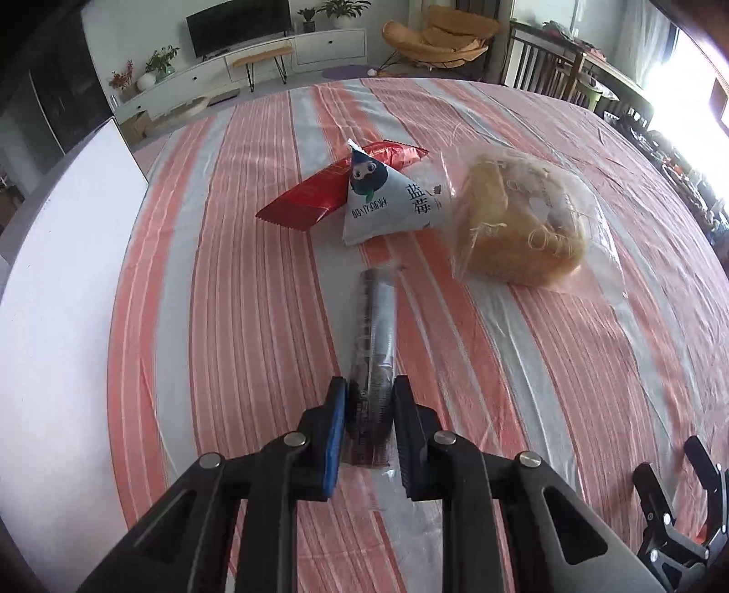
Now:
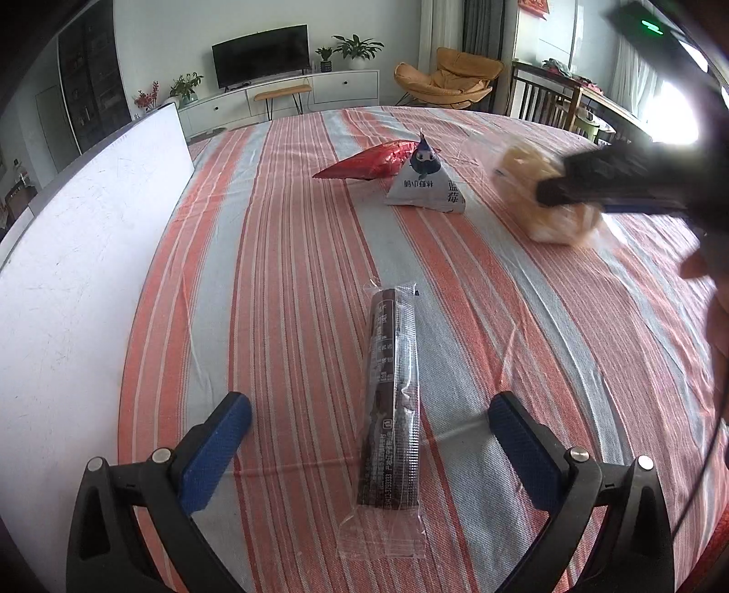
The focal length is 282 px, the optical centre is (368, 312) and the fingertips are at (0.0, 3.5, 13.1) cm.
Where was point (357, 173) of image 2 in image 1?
[304, 210]
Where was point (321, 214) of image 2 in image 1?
[275, 265]
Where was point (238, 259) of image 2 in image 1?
[189, 334]
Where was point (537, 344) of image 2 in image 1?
[512, 444]
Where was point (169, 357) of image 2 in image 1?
[146, 448]
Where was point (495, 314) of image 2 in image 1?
[470, 410]
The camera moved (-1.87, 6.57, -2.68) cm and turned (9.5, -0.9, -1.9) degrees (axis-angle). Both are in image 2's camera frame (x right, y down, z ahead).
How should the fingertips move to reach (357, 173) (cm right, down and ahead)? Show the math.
In image 1: (304, 210)
Lens distortion: too large to triangulate
Depth by eye ≈ 18.0 cm
Right of the camera ≈ -0.8 cm
Down from the camera ≈ -9.8 cm
From the fingertips = (right, down, depth) - fingertips = (-0.8, -9.8, 18.0) - (0.0, 3.5, 13.1) = (-0.8, -13.3, 4.9) cm
If I closed now, would that point be between the fingertips? no
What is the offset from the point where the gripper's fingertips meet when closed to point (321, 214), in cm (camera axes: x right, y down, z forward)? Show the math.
In image 1: (275, 265)
Lens distortion: small
Without the rotation = (275, 265) rotated by (-9.5, 0.9, 1.9) degrees = (282, 309)
Disparity in y = 309 - 214 = 95 px
Pixels from centre = 309 - 312 = -3 px
Depth = (focal length * move down - pixels from centre * move ahead) / disparity = (282 * 6.57 - (-3) * (-2.68)) / 95 = (1852.74 - 8.04) / 95 = 1844.7 / 95 = 19.4 cm
Right of the camera ≈ -3.4 cm
Down from the camera ≈ -7.2 cm
From the fingertips = (right, down, depth) - fingertips = (-3.4, -7.2, 19.4) - (0.0, 3.5, 13.1) = (-3.4, -10.7, 6.3) cm
If I closed now, would that point be between the fingertips? no
